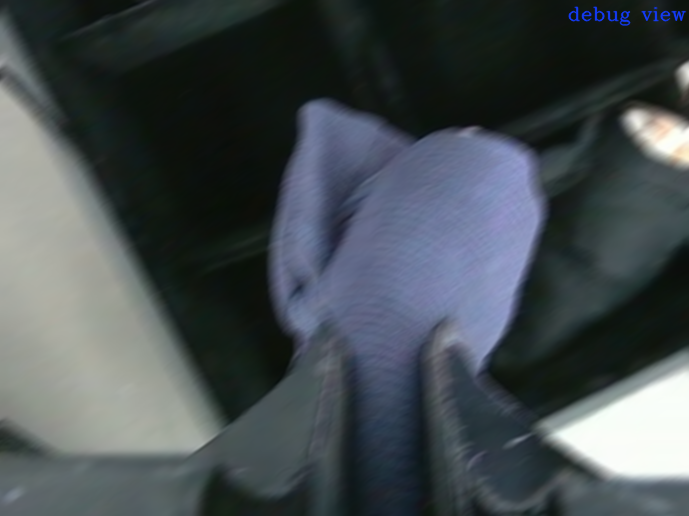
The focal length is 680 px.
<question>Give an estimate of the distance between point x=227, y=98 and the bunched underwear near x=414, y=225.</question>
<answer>14.4 cm.</answer>
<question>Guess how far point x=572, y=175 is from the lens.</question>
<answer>20.8 cm.</answer>
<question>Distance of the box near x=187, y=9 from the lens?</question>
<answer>20.6 cm.</answer>
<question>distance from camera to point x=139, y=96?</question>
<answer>25.6 cm.</answer>
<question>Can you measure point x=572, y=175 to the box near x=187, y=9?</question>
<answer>12.8 cm.</answer>
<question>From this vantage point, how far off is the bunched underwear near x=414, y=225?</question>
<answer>13.7 cm.</answer>
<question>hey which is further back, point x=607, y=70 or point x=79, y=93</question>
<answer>Point x=607, y=70.</answer>
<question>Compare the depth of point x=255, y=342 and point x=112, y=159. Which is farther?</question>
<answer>Point x=255, y=342.</answer>
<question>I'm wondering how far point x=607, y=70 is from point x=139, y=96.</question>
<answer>17.2 cm.</answer>
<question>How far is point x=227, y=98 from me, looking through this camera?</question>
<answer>25.8 cm.</answer>
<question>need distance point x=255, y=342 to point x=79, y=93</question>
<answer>10.2 cm.</answer>
